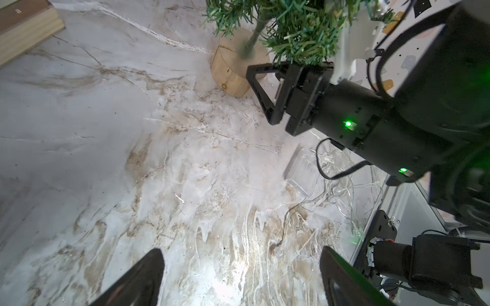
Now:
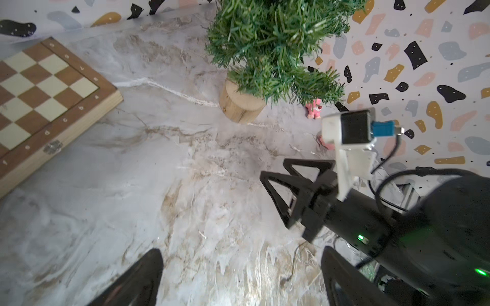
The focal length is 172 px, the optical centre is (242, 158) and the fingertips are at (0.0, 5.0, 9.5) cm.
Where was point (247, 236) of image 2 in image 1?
[233, 200]
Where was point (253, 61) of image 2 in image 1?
out of view
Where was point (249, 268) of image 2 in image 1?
[235, 234]
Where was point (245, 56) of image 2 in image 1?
out of view
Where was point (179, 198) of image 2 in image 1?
[148, 155]
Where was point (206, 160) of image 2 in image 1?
[182, 113]
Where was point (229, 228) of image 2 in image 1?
[211, 191]
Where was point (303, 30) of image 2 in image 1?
out of view
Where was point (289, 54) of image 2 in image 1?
out of view
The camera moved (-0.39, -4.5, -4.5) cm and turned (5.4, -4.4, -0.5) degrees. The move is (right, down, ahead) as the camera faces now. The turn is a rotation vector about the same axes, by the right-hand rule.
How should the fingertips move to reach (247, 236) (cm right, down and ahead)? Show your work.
In image 1: (233, 200)
Lens distortion: small, but non-square pixels can throw off triangulation
Depth ≈ 31.1 cm
Right of the camera ≈ 1.1 cm
Down from the camera ≈ 13.2 cm
From the fingertips = (right, down, depth) - fingertips = (1.1, 13.2, 31.1) - (0.0, 5.0, 9.5) = (1.1, 8.2, 21.6) cm
Between the fingers? no
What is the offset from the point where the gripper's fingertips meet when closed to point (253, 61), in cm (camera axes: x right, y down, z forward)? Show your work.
In image 1: out of view, so can't triangulate
Depth ≈ 19.1 cm
Right of the camera ≈ 1.3 cm
Down from the camera ≈ -10.2 cm
From the fingertips = (right, down, depth) - fingertips = (1.3, -10.2, 19.1) - (0.0, 5.0, 9.5) = (1.3, -15.2, 9.6) cm
Between the fingers? no
